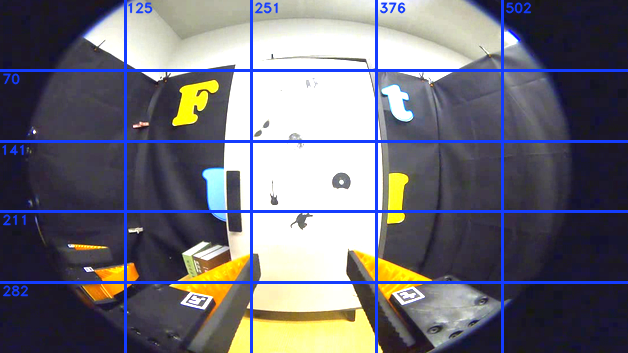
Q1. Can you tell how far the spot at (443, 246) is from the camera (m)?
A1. 0.941 meters

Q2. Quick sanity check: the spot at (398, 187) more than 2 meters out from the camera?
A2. no

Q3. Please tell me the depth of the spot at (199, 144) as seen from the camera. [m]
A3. 0.641 meters

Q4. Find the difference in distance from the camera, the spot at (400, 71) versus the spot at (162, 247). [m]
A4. 0.482 meters

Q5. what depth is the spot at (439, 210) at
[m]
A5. 1.038 meters

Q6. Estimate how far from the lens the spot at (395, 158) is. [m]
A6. 1.002 meters

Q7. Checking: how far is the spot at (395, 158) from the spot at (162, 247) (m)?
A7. 1.319 meters

